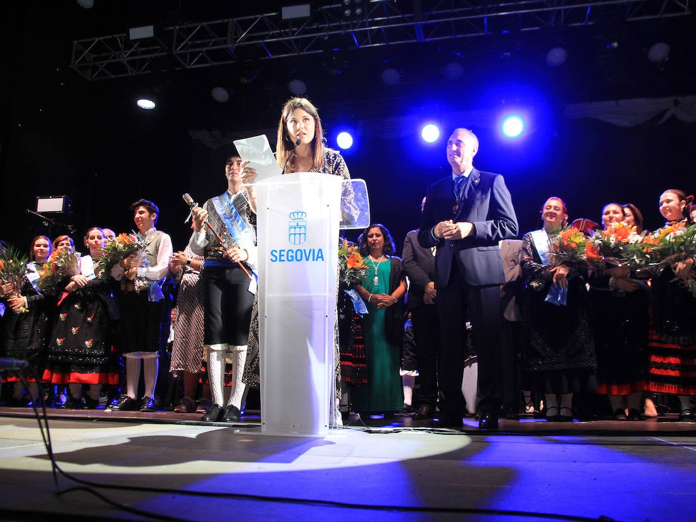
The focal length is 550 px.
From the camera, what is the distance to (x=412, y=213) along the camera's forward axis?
9481mm

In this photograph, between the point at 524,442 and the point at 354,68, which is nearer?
the point at 524,442

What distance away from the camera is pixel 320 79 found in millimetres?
8807

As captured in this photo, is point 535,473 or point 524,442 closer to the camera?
point 535,473

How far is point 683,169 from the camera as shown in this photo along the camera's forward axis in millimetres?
8205

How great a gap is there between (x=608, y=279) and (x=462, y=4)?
14.5ft

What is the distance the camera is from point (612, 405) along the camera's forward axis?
4794mm

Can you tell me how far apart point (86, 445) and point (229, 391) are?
3725 millimetres

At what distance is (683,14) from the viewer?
6702mm

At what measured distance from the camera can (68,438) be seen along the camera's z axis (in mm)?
2802

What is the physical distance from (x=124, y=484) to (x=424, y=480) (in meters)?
0.91

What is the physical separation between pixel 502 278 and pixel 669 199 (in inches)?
89.0

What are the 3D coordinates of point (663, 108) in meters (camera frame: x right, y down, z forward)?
(4.82, -2.33, 8.33)

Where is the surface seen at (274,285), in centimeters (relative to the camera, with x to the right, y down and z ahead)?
(-37, 13, 281)

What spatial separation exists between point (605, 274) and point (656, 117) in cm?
505

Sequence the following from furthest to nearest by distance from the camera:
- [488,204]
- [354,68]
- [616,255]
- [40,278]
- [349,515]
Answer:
1. [354,68]
2. [40,278]
3. [616,255]
4. [488,204]
5. [349,515]

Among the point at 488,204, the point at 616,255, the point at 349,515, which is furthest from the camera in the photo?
the point at 616,255

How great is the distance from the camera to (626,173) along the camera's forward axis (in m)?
8.55

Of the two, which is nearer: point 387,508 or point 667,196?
point 387,508

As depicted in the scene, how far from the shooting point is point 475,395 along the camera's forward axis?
5785 millimetres

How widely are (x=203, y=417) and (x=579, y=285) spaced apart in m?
3.24

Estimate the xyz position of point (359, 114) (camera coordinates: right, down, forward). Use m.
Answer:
(0.19, -2.45, 9.24)

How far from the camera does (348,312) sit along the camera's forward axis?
4837mm
